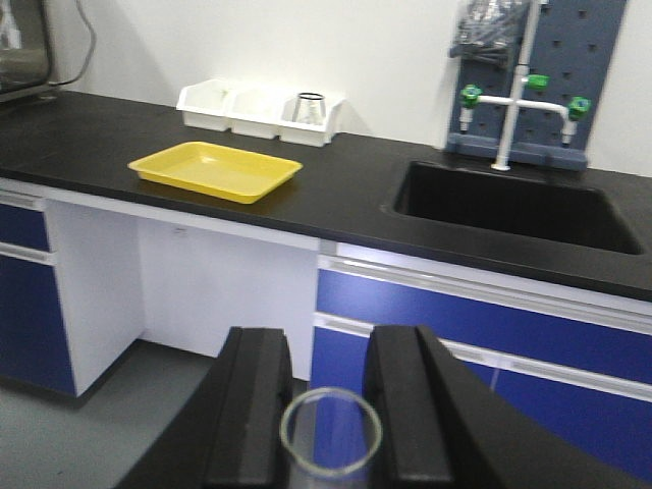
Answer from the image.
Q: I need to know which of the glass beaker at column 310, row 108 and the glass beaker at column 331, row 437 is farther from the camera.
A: the glass beaker at column 310, row 108
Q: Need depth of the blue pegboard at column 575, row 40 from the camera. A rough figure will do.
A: ~139 centimetres
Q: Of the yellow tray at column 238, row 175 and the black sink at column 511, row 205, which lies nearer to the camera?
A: the yellow tray
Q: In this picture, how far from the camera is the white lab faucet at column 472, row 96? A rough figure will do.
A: ~121 centimetres
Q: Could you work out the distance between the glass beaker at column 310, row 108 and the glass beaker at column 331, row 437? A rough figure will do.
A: ~150 centimetres
